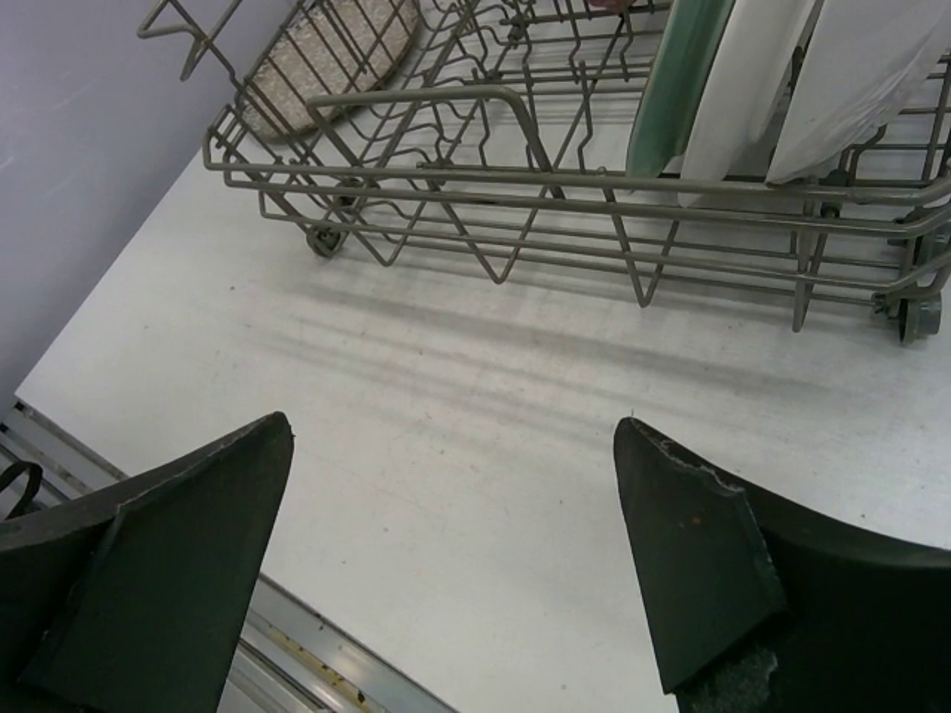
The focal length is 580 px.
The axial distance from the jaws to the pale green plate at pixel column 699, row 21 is 7.8 inches.
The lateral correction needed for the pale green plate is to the right.
